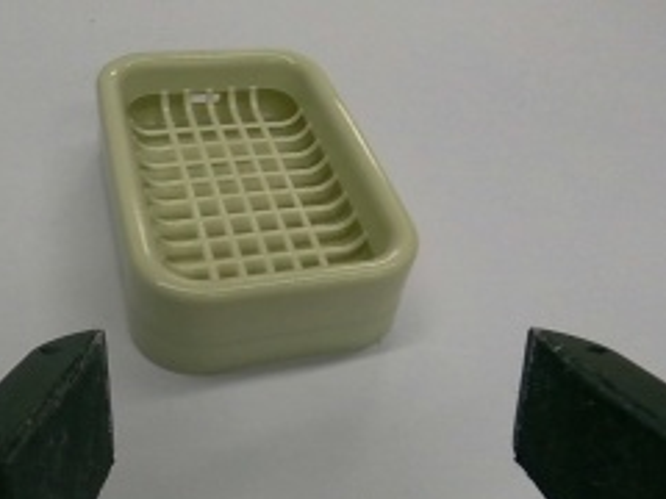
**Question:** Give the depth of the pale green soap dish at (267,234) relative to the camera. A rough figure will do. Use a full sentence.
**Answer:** The depth of the pale green soap dish at (267,234) is 19 cm.

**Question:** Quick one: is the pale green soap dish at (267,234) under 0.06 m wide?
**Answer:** No

